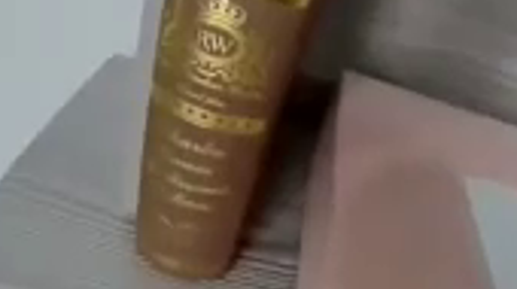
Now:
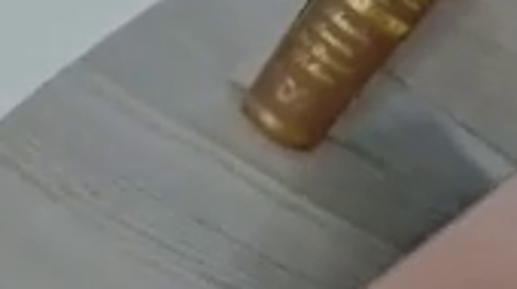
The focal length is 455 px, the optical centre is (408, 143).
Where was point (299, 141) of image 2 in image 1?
[208, 272]
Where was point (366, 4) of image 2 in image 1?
[197, 113]
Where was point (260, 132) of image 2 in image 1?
[165, 273]
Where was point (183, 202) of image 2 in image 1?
out of view
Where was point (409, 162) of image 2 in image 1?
hidden
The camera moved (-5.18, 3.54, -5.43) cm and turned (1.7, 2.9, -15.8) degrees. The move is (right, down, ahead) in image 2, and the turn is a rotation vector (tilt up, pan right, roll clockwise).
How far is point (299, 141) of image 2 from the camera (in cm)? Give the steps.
Same point in image 1: (208, 272)
Lens distortion: too large to triangulate
Depth: about 23.4 cm
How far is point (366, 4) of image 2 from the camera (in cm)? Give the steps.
Same point in image 1: (197, 113)
Lens distortion: too large to triangulate
Depth: about 19.2 cm
